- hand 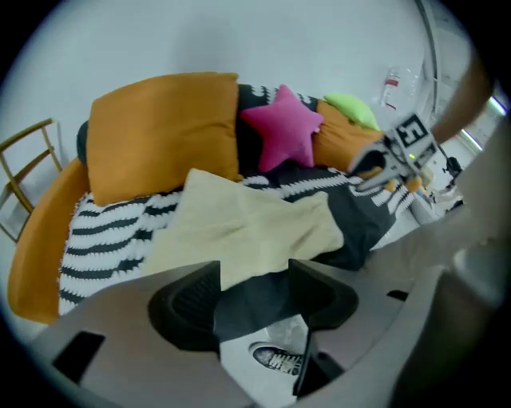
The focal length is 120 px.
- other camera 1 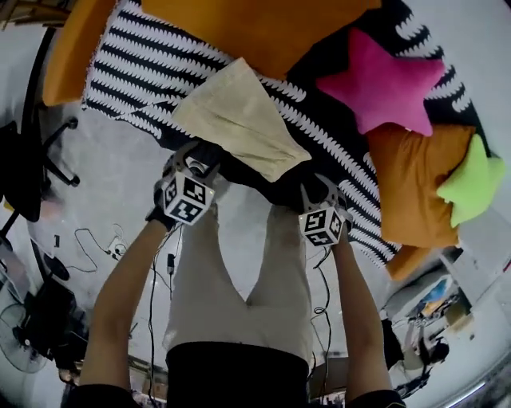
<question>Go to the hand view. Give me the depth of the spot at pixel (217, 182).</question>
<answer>Roughly 27.9 cm from the viewpoint.</answer>
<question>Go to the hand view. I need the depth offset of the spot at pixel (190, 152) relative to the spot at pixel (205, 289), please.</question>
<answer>Around 20.3 cm deeper.</answer>
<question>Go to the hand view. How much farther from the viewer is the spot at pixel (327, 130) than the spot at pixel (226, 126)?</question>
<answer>15.4 cm.</answer>
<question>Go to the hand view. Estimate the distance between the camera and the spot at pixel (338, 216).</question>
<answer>The depth is 31.3 cm.</answer>
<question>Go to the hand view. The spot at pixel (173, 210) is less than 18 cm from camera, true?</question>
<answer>no</answer>
